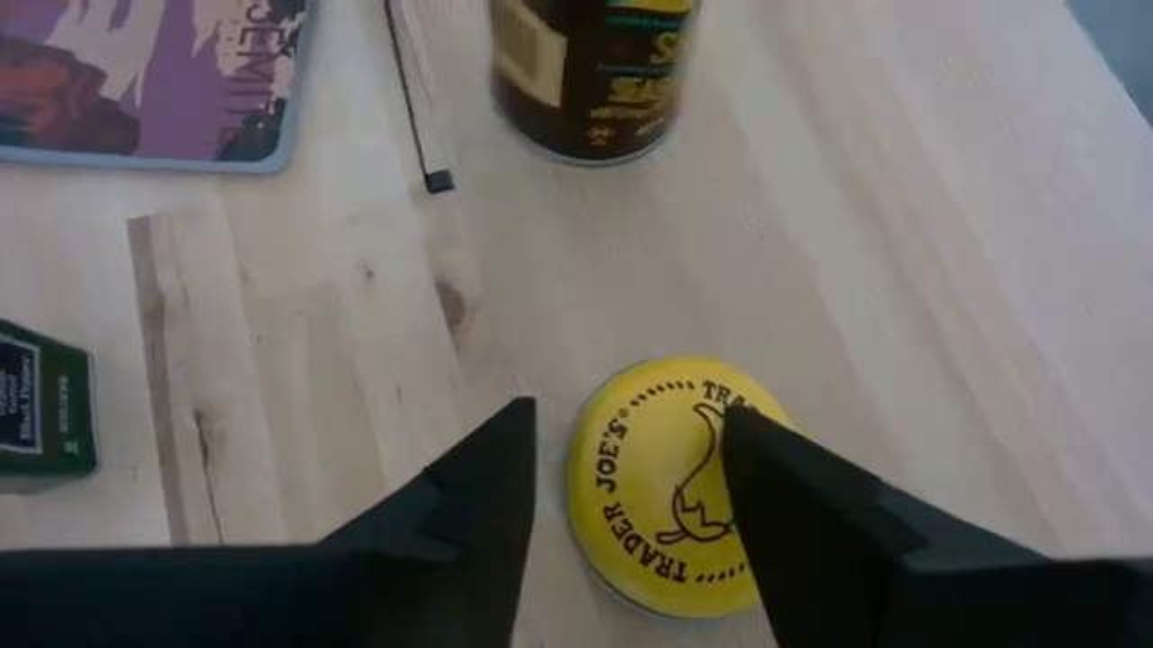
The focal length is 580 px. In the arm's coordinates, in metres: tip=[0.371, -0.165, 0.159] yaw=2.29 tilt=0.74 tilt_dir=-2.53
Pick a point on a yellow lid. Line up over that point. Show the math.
Yellow lid: at (671, 501)
Where the gripper would land: (628, 435)
Error right in the image ≈ 0.009 m
Error up in the image ≈ -0.013 m
Image right, in the arm's axes = (cos(yaw), sin(yaw)) = (cos(2.29), sin(2.29)) = (-0.659, 0.752)
Image up, in the arm's axes = (-sin(yaw), cos(yaw)) = (-0.752, -0.659)
Move = error right × image right + error up × image up = 0.009 × (-0.659, 0.752) + (-0.013) × (-0.752, -0.659) = (0.004, 0.015) m
New position = tip + move = (0.371, -0.165) + (0.004, 0.015) = (0.375, -0.150) m
Length of the move = √(0.004² + 0.015²) = 0.016 m
Lined up to begin with (within 0.02 m)? 0.016 < 0.02, so yes
